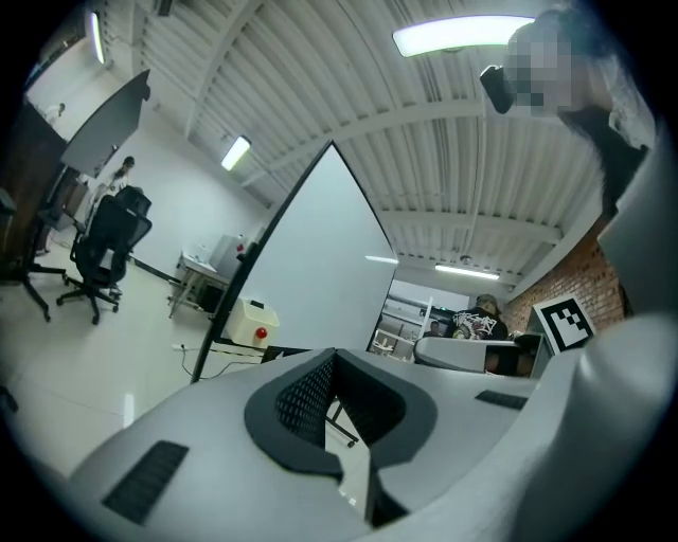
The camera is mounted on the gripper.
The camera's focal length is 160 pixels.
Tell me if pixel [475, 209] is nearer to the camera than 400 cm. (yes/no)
yes
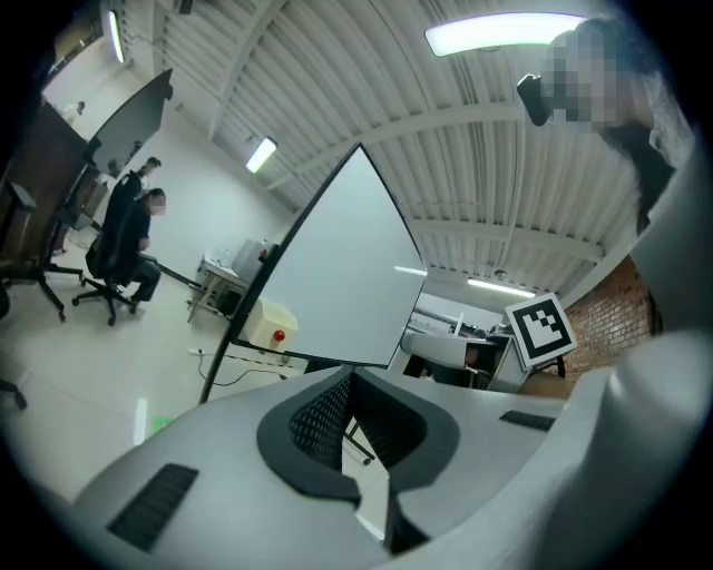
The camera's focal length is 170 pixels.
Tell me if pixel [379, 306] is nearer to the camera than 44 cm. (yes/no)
no
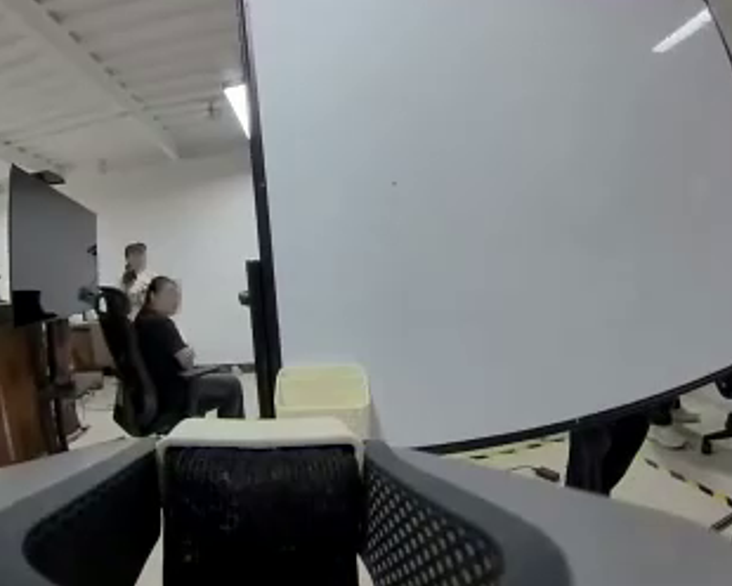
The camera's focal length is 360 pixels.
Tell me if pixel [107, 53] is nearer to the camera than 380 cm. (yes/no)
yes
